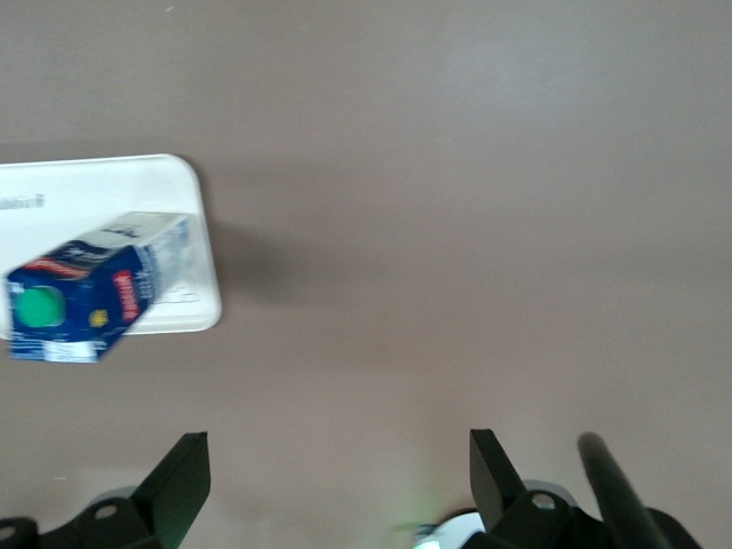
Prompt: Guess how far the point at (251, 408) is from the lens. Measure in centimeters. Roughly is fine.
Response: 61 cm

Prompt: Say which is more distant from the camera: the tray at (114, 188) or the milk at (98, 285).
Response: the tray

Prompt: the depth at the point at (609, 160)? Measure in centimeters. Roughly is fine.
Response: 50 cm

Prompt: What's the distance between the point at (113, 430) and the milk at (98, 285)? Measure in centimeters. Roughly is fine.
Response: 37 cm

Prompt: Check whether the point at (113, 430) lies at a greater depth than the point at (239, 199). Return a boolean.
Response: true

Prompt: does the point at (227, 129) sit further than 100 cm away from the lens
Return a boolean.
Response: false

